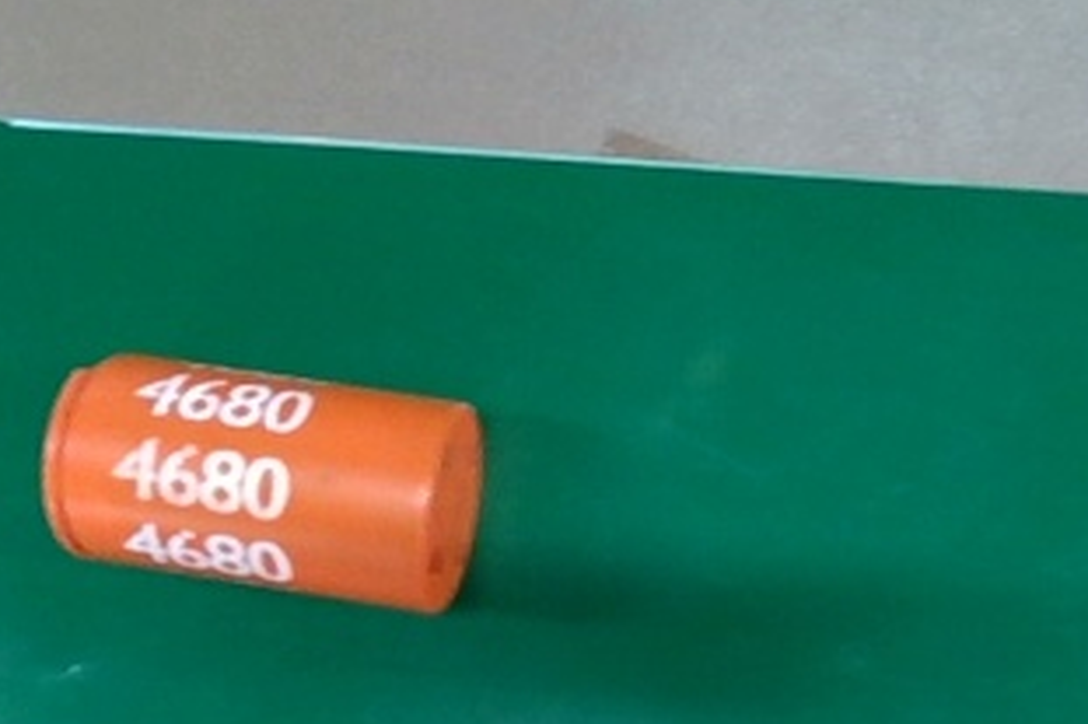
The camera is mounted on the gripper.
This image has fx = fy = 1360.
> In the real world, how wide is the orange cylinder? (Unit: centimeters)
4.4 cm
> what is distance of the orange cylinder to the camera
(Unit: centimeters)
27.6 cm
> Report the longest visible dimension of the orange cylinder. (Unit: centimeters)
8.9 cm
